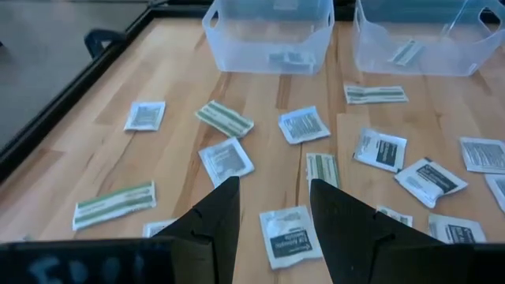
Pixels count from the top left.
[request] Someone behind the camera has a finger on the green strip near (146, 199). Should I tell them to slide it right or left to reach the square white packet near (292, 243)?
[reply] right
[request] Interpolating halfway from the green-and-white strip near (113, 205) toward the square white packet near (292, 243), is the new point to the right or left of where you started?
[reply] right
[request] If the gripper visits the green-and-white strip near (113, 205) and then comes home, is the outward part of the trip rightward as seen from the wrist camera?
[reply] no
[request] Counting pixel rows from the top of the image, which of the green strip near (146, 199) or the square white packet near (292, 243) has the lower row index?
[reply] the green strip
[request] Which direction, left or right, would you tug the green strip near (146, 199) to get it farther from the middle of the image?
[reply] left
